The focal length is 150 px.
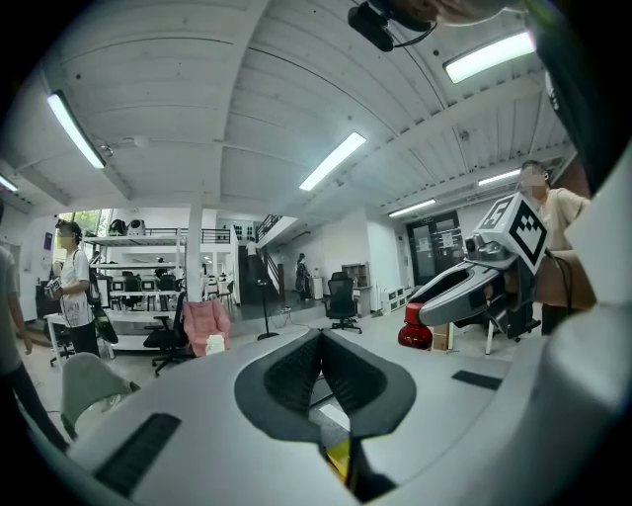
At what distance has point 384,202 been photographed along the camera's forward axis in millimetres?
3678

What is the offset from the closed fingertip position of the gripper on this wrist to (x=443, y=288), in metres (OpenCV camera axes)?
(0.178, -0.003, 0.072)

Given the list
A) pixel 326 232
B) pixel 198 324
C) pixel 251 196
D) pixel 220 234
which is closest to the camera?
pixel 198 324

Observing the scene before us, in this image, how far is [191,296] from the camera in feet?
6.939

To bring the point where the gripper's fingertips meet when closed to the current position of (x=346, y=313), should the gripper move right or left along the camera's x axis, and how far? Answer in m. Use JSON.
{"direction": "right", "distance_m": 0.474}

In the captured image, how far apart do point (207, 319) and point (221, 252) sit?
6.582m

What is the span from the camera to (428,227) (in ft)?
14.732

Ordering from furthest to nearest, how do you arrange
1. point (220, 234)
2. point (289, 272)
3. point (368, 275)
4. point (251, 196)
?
point (220, 234) → point (289, 272) → point (368, 275) → point (251, 196)

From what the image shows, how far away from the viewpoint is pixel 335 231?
14.598ft

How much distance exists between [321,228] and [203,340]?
166.77 inches

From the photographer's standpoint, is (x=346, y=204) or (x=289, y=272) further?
(x=289, y=272)

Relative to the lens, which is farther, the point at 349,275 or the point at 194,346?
the point at 349,275

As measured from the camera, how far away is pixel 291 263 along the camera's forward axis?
20.215ft

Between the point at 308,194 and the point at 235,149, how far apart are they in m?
1.753

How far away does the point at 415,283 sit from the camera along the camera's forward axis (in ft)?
16.064

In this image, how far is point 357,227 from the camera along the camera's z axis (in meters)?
3.843

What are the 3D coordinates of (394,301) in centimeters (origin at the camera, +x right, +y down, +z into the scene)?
(194.7, 122.3, 351.8)

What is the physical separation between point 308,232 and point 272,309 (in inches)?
113.94

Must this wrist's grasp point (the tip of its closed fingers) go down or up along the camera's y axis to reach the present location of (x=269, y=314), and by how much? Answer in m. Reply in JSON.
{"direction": "down", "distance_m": 1.317}

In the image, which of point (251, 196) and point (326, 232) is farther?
point (326, 232)

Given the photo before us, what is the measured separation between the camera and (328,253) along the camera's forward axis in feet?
15.374

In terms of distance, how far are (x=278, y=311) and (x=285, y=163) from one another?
3.102m

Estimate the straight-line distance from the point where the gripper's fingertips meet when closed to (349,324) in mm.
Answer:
3117

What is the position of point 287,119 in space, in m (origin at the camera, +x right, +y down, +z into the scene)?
(-0.348, -1.527, 1.329)

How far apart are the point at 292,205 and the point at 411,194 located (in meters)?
2.955

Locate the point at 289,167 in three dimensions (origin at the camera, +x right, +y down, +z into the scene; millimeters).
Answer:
(-467, -1409, 2202)

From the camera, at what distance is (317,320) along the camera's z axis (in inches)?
133.70
